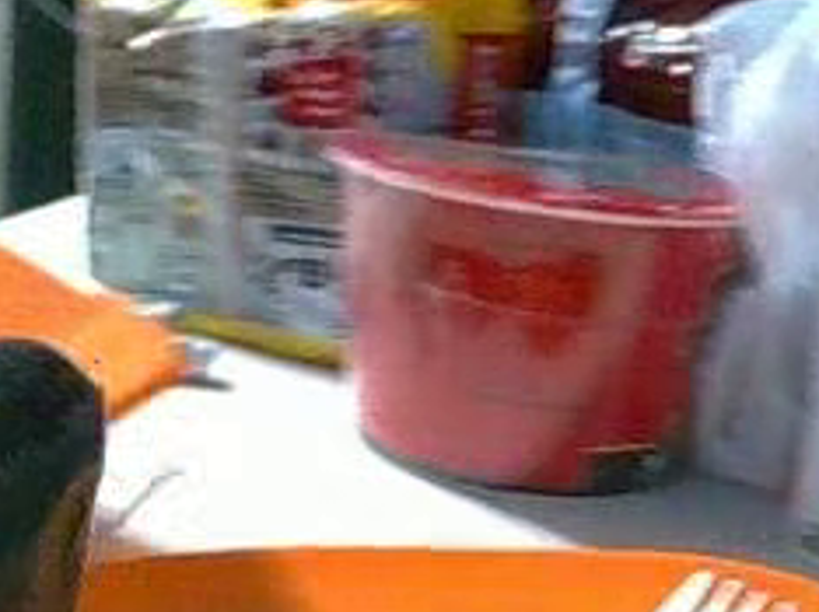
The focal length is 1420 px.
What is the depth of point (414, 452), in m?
0.405
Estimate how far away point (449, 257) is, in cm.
37.6
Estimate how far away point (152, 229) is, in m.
0.519
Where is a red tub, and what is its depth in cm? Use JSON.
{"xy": [537, 292], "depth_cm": 37.2}
